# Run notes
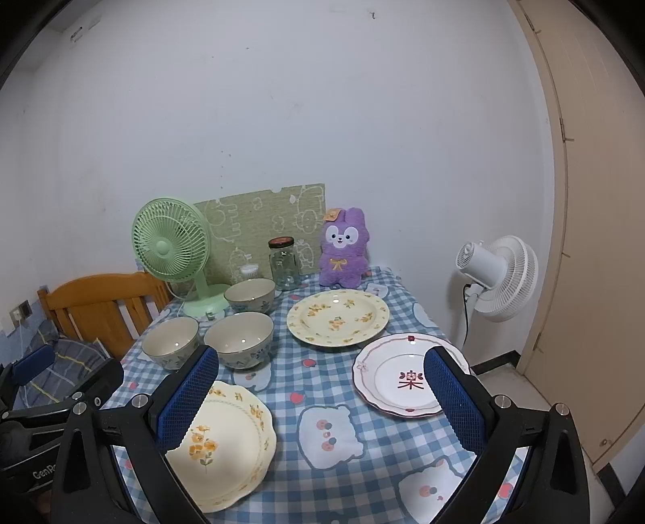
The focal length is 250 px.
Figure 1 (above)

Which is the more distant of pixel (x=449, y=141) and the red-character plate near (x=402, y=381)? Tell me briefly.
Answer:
Pixel (x=449, y=141), I'd say.
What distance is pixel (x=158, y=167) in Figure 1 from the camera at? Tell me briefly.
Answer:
Close to 60.2 cm.
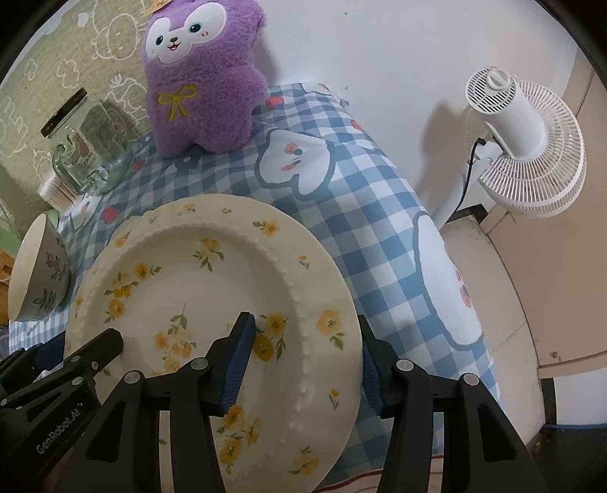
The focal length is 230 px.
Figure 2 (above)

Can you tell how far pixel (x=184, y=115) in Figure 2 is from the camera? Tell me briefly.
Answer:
16.3 cm from the camera.
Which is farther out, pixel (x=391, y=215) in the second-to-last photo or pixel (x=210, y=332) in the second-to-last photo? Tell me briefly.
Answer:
Pixel (x=391, y=215) in the second-to-last photo, I'd say.
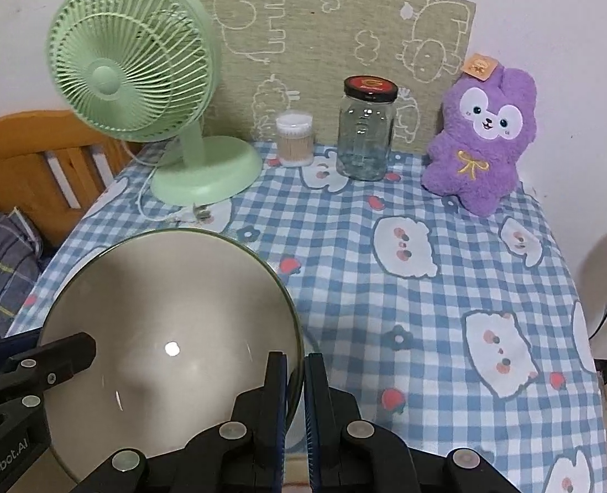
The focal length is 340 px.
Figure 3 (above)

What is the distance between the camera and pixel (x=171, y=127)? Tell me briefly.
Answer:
Roughly 35.4 cm from the viewpoint.
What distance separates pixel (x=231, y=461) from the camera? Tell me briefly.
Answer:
Around 6.6 cm.
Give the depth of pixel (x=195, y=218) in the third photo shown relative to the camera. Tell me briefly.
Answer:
Close to 42.4 cm.
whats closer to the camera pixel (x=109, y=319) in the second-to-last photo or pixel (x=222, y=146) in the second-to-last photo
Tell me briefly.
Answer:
Pixel (x=109, y=319) in the second-to-last photo is closer to the camera.
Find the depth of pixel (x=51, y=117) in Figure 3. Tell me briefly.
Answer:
It's about 51.6 cm away.
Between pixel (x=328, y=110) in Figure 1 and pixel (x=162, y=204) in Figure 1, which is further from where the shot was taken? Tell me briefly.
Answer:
Pixel (x=328, y=110) in Figure 1 is the farther one.
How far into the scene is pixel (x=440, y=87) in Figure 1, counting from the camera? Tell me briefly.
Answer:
That's 57.3 cm.
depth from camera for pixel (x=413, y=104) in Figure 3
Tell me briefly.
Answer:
About 47.2 cm.
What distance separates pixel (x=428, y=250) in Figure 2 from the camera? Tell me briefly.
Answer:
14.3 cm from the camera.
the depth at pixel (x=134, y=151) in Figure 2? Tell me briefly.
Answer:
Close to 23.3 cm.
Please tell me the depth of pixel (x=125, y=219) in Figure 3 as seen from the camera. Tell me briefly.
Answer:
Roughly 42.7 cm.
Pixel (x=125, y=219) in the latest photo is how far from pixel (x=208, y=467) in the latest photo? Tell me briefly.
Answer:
Somewhere around 44.1 cm.
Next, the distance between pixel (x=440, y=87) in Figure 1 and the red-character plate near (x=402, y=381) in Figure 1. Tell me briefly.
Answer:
Best guess: 86.9 cm.
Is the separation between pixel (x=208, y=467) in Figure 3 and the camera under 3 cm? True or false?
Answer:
False.
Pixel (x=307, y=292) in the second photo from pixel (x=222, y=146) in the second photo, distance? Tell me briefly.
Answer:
17.5 cm or so.
